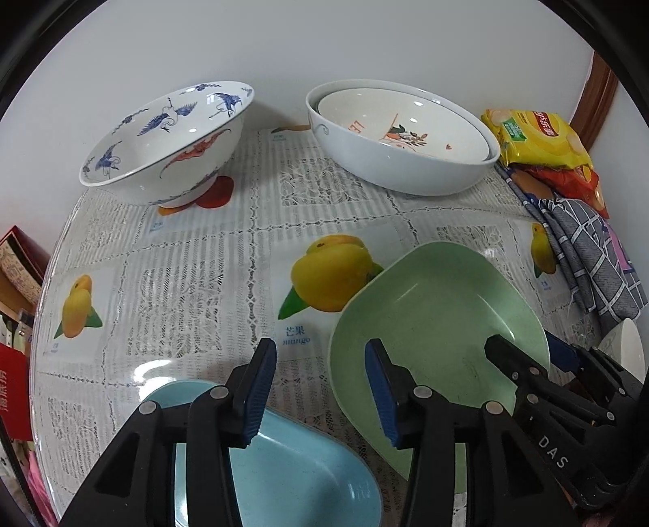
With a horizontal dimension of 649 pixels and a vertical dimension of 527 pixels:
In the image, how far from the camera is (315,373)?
5.63 inches

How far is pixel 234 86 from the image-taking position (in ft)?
0.605

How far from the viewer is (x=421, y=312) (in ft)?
0.515

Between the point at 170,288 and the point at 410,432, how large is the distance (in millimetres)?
179

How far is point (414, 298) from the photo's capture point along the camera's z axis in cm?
15.8

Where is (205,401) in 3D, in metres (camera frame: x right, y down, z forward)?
(-0.038, 0.039, 0.069)

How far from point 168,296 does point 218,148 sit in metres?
0.117

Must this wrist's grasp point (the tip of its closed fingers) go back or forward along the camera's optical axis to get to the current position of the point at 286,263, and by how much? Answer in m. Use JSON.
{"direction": "forward", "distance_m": 0.044}

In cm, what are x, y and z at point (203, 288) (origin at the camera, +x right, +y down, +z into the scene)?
(-8.4, 0.4, 16.5)

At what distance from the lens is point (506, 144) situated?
220mm

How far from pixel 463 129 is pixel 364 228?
0.184m

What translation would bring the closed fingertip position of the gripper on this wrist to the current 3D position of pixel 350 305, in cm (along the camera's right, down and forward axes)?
(1.6, -2.3, 0.1)

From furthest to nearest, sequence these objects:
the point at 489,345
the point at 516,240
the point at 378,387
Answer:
1. the point at 516,240
2. the point at 489,345
3. the point at 378,387

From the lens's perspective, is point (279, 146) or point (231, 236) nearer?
point (231, 236)

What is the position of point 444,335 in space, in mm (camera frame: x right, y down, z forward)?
(85, 37, 154)

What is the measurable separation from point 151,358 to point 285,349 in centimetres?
9.7

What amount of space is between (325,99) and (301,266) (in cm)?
18.5

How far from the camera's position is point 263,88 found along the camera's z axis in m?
0.231

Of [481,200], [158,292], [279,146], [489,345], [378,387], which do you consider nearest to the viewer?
[378,387]

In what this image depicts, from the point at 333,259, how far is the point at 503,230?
7.20 inches

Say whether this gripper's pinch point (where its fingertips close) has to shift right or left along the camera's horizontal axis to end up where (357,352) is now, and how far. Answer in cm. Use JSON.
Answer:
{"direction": "right", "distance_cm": 2.1}

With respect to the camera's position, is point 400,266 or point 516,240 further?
point 516,240

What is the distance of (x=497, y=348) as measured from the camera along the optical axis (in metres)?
0.126

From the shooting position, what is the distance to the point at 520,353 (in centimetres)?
10.9

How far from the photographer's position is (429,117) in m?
0.235

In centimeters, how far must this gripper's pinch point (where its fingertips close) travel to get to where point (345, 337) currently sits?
1.5

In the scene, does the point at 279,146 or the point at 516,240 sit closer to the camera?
the point at 516,240
